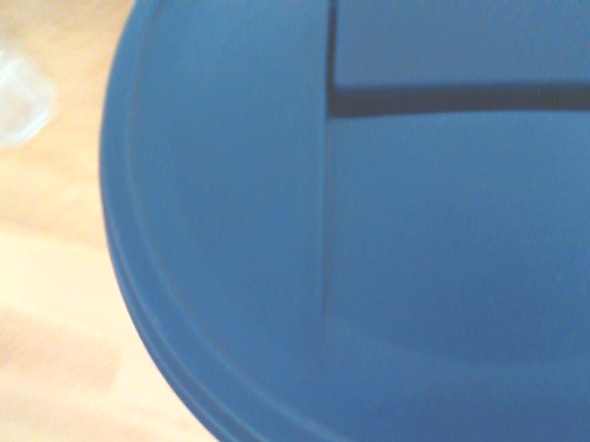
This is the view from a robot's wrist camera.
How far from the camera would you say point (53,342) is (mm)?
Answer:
410 millimetres
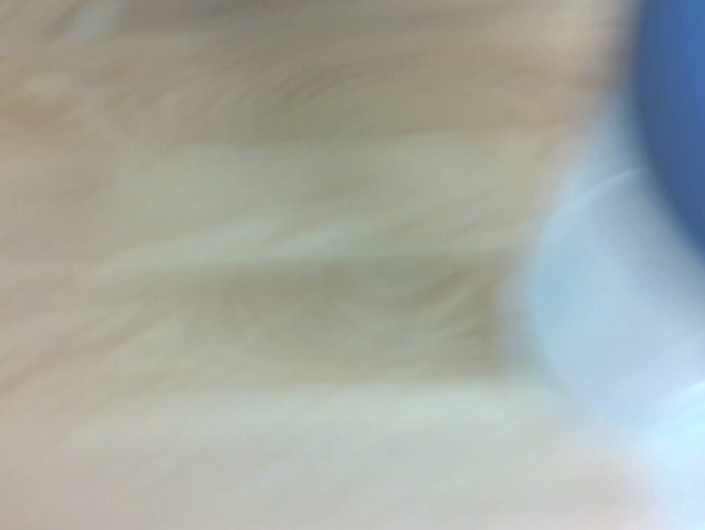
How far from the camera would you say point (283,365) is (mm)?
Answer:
417 millimetres
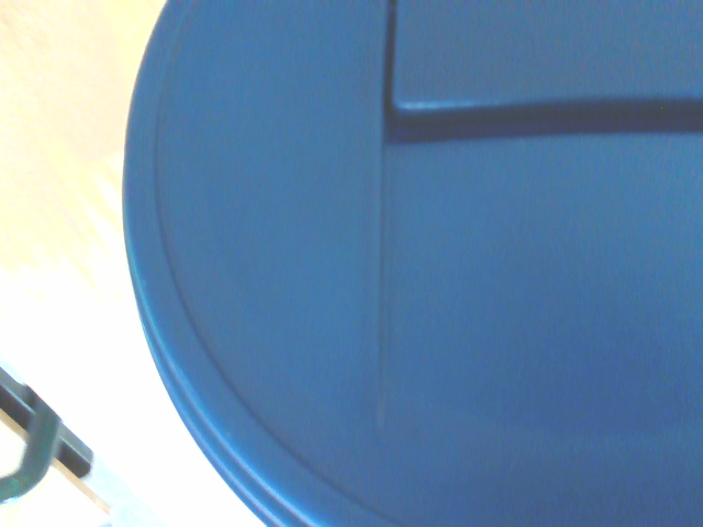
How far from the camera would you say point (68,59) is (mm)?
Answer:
307 millimetres
